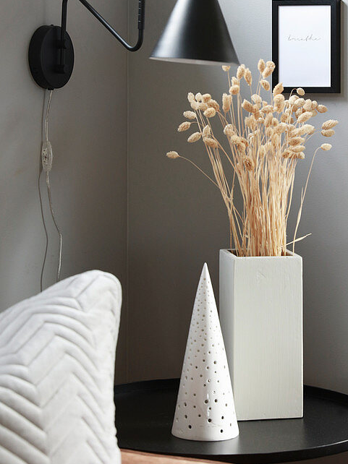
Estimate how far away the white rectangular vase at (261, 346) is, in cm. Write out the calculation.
Edges: (261, 256), (261, 420)
True span ≈ 36.6 cm
Span in the image = 420 - 256 = 164 px
Focal length ≈ 840 px
Depth = focal length · true span / span in the image = 840 · 36.6 / 164 = 187.5 cm
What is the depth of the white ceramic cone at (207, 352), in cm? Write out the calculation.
Edges: (206, 263), (177, 437)
True span ≈ 36.5 cm
Span in the image = √((206 - 177)² + (437 - 263)²) = 176 px
Depth = focal length · true span / span in the image = 840 · 36.5 / 176 = 174.2 cm
